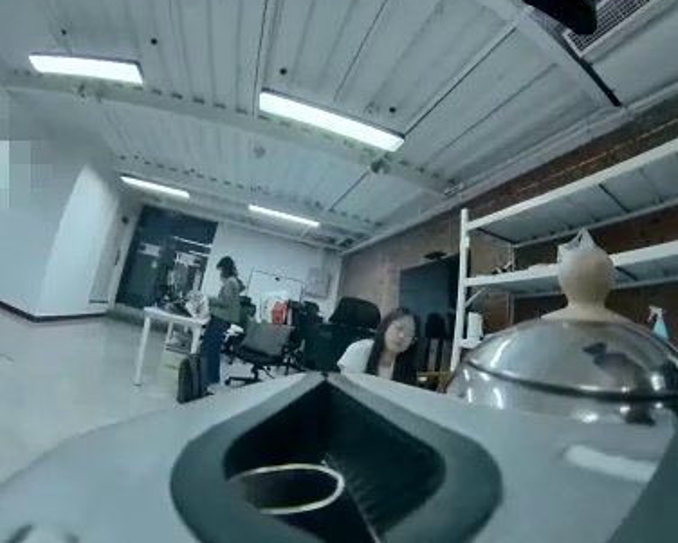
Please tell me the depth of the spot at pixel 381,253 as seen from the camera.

4.5 m

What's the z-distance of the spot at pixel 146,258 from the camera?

4.2 m

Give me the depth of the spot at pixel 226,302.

2.9 m

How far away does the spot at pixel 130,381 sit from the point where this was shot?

2.1 m

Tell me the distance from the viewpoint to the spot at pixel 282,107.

1.7 m

